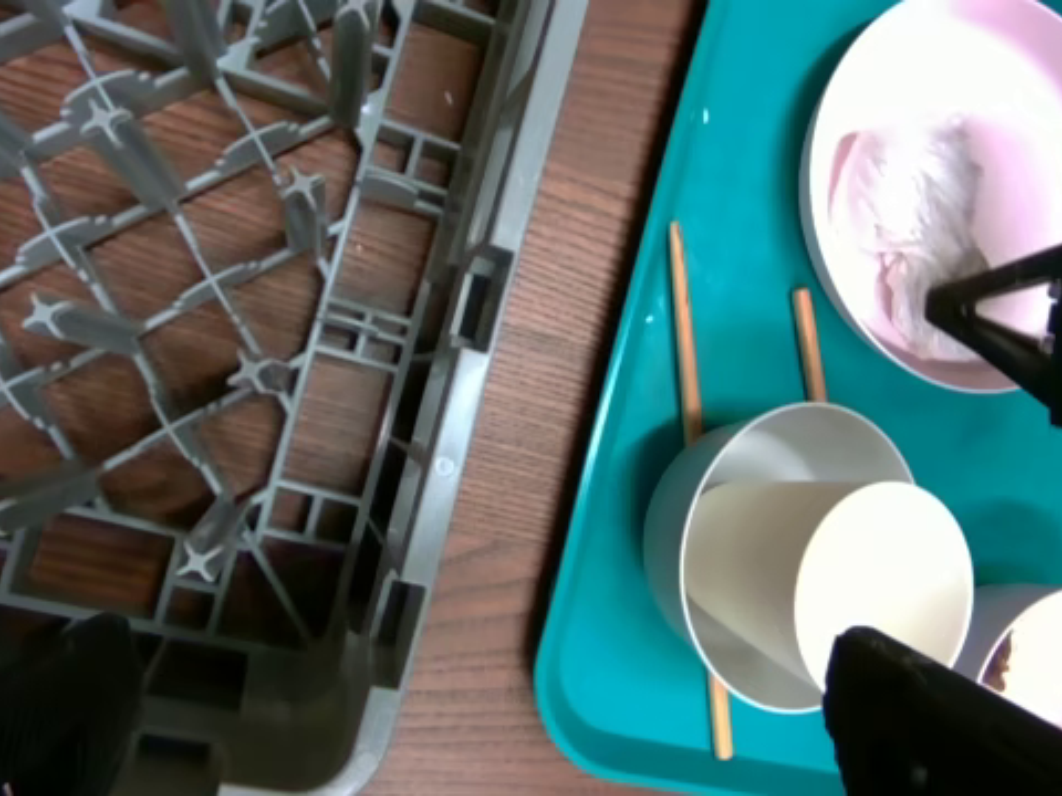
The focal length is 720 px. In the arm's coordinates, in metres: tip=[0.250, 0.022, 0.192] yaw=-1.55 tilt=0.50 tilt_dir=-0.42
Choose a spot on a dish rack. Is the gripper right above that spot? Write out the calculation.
Dish rack: at (304, 551)
Going straight down, the gripper lands at: (392, 515)
Gap right in the picture ≈ -0.027 m
Gap up in the picture ≈ -0.026 m
Picture right, in the arm's axes = (cos(yaw), sin(yaw)) = (cos(-1.55), sin(-1.55)) = (0.021, -1.000)
Picture up, in the arm's axes = (-sin(yaw), cos(yaw)) = (1.000, 0.021)
Move = gap right × picture right + gap up × picture up = -0.027 × (0.021, -1.000) + (-0.026) × (1.000, 0.021) = (-0.027, 0.026) m
Goal = tip + move = (0.250, 0.022) + (-0.027, 0.026) = (0.223, 0.048) m
Length of the move = √((-0.027)² + 0.026²) = 0.037 m
Lined up (within 0.02 m)? 0.037 ≥ 0.02, so no
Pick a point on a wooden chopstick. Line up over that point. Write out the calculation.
Wooden chopstick: at (722, 739)
Going straight down, the gripper lands at: (392, 515)
Gap right in the picture ≈ 0.156 m
Gap up in the picture ≈ -0.119 m
Picture right, in the arm's axes = (cos(yaw), sin(yaw)) = (cos(-1.55), sin(-1.55)) = (0.021, -1.000)
Picture up, in the arm's axes = (-sin(yaw), cos(yaw)) = (1.000, 0.021)
Move = gap right × picture right + gap up × picture up = 0.156 × (0.021, -1.000) + (-0.119) × (1.000, 0.021) = (-0.116, -0.158) m
Goal = tip + move = (0.250, 0.022) + (-0.116, -0.158) = (0.134, -0.136) m
Length of the move = √((-0.116)² + (-0.158)²) = 0.196 m
Lined up before moving (within 0.02 m)? 0.196 ≥ 0.02, so no
